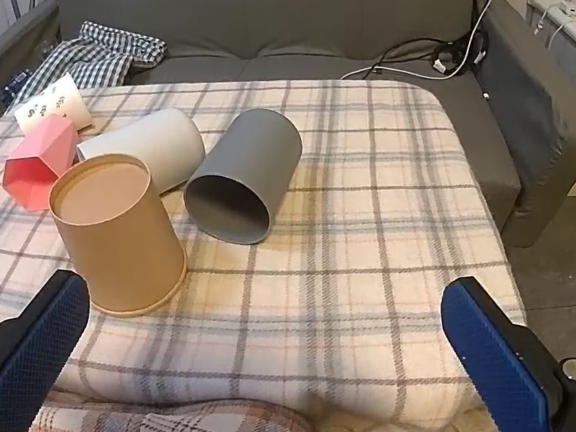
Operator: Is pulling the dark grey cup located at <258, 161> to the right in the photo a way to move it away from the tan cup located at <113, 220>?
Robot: Yes.
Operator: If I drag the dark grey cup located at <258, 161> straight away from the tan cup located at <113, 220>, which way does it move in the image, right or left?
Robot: Right.
